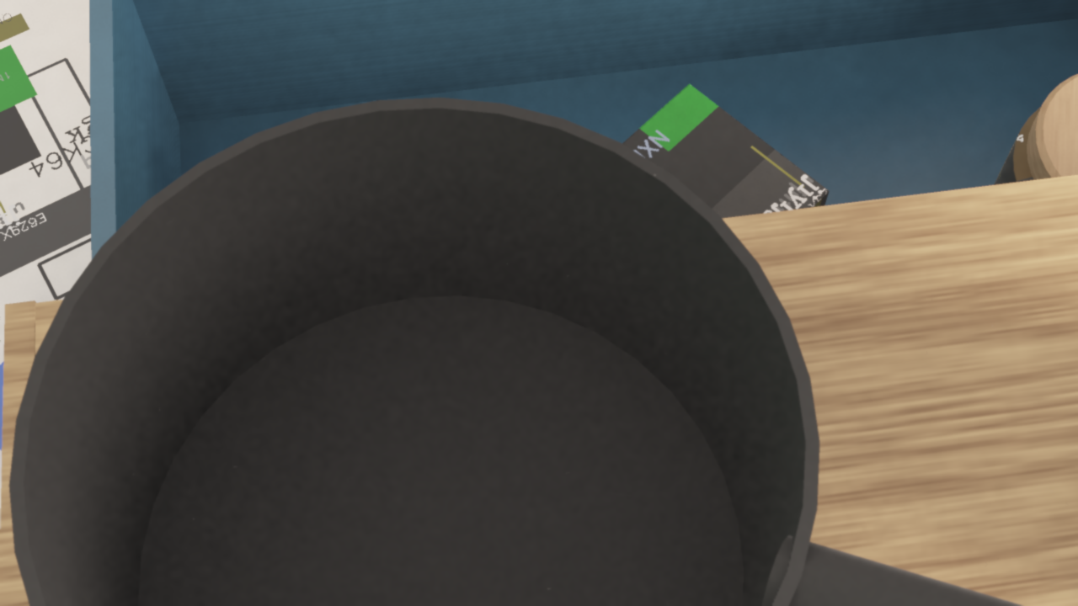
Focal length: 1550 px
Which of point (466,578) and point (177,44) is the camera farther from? point (177,44)
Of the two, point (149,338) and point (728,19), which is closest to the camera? point (149,338)
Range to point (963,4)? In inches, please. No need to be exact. 26 inches
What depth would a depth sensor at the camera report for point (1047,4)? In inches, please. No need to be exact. 26 inches
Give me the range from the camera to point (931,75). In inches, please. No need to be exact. 26 inches
